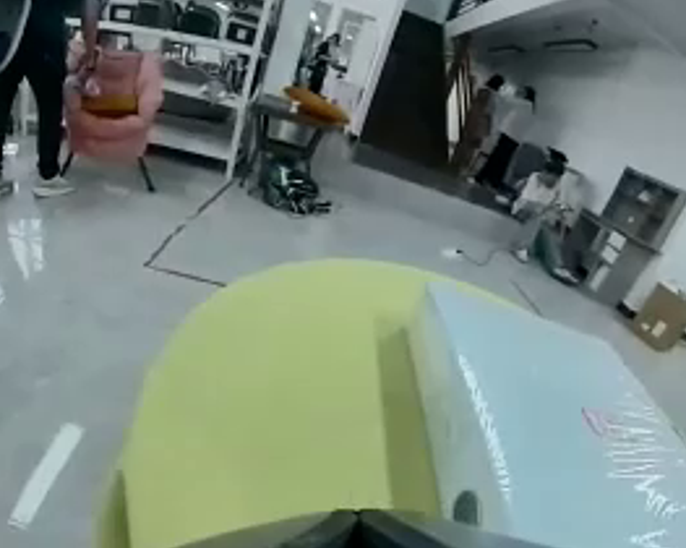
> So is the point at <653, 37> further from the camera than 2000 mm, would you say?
yep
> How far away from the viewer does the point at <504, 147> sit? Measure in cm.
520.4 cm
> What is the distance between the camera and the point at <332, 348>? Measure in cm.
33.4 cm
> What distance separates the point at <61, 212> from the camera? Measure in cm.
186.2 cm
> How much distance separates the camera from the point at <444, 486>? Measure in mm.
215 mm
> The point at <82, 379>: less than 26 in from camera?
nope
